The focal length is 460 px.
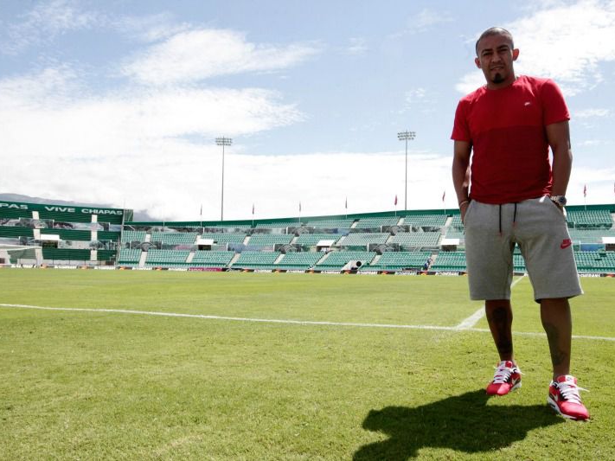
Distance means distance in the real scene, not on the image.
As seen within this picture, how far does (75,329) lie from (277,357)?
2.94 meters

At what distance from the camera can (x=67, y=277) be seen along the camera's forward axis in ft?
89.4

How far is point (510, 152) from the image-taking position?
3.02 metres

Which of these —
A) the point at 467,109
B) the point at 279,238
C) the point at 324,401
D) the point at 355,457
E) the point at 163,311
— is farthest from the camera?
the point at 279,238

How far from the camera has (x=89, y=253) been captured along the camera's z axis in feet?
224

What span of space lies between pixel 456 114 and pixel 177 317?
16.1ft

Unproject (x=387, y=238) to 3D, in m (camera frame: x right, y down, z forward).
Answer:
(10.33, 1.01, 59.45)

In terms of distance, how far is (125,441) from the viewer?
2.14 m

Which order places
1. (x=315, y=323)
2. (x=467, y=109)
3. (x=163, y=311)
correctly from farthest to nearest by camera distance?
(x=163, y=311), (x=315, y=323), (x=467, y=109)

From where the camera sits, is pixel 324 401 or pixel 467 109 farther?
pixel 467 109

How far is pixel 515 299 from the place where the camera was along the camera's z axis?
37.3ft

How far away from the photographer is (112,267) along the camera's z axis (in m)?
60.2

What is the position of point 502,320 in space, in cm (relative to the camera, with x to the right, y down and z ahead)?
(137, 63, 323)

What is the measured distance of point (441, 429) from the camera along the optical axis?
89.6 inches

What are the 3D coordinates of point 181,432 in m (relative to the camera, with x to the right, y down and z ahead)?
(-0.61, 0.97, 2.25)

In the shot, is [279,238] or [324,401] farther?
[279,238]

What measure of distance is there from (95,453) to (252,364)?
1671 millimetres

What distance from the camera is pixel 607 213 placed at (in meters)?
52.6

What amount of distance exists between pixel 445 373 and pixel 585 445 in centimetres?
133

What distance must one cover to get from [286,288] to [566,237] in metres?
13.9

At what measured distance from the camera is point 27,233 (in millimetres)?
65560

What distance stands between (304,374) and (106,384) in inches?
51.7

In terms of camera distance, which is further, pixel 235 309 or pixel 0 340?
pixel 235 309
